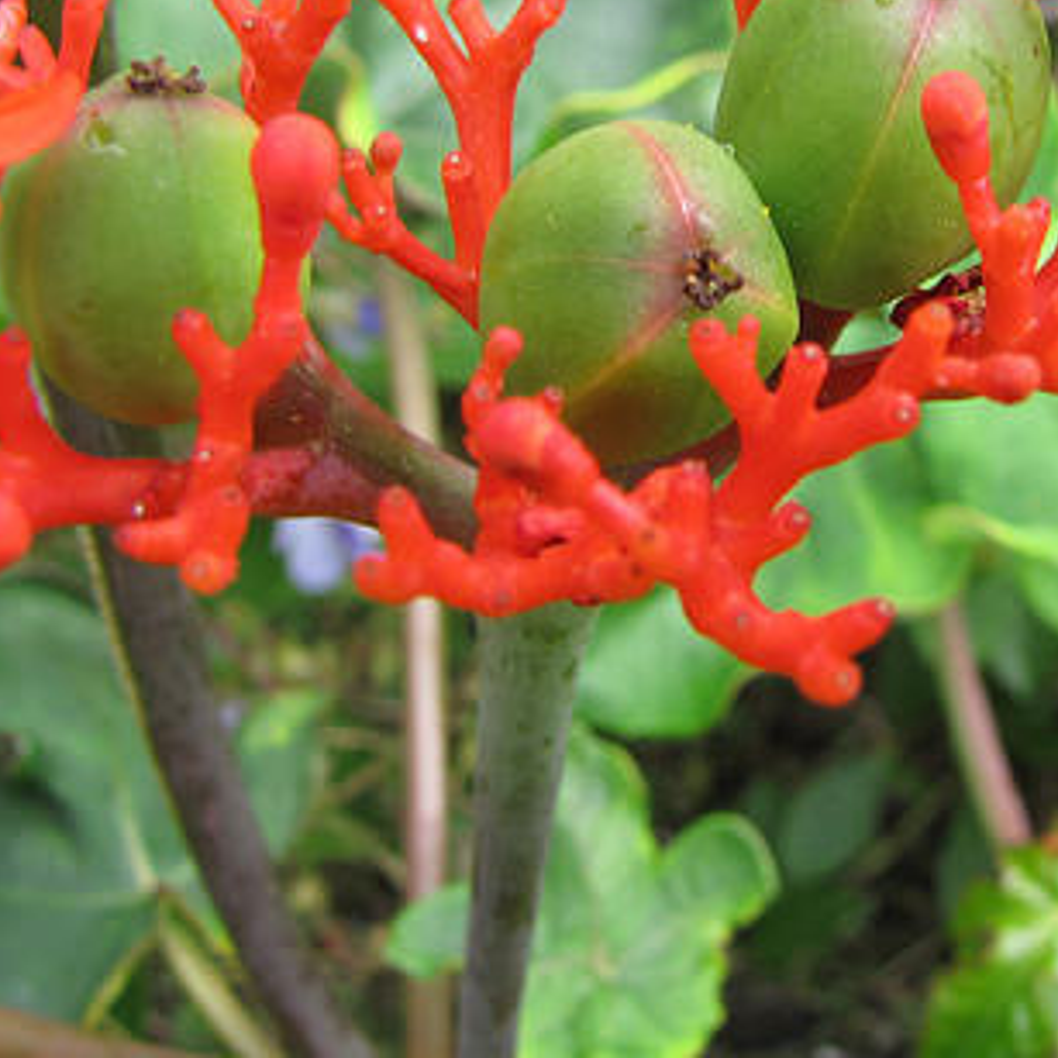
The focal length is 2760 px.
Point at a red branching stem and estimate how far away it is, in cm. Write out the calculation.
Location: (663, 508)
Edges: (360, 570), (911, 425)
Span in the image = √((911 - 360)² + (570 - 425)²) = 570 px
Real span ≈ 2.1 cm
Depth = focal length × real span / span in the image = 2760 × 2.1 / 570 = 10.2 cm
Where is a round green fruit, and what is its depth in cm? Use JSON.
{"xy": [870, 98], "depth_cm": 10.9}
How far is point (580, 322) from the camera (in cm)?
10.6
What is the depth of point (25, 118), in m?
0.102
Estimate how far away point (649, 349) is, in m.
0.106
